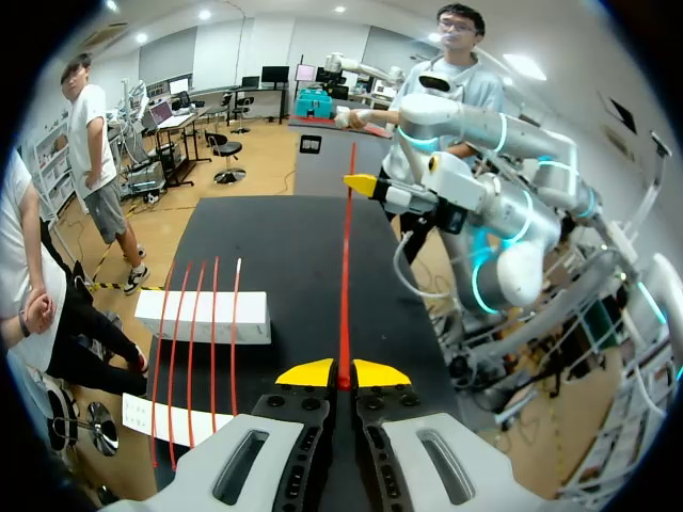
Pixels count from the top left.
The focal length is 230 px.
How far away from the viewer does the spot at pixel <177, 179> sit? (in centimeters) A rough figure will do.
187 cm.
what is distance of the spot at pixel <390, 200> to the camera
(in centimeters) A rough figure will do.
29 cm.
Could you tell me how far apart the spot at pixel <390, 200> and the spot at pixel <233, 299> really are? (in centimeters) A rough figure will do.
31 cm.
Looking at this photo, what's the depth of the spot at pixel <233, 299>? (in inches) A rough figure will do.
14 in.
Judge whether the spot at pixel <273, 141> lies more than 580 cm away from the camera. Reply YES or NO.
NO.
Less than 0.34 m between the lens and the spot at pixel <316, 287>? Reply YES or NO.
NO.
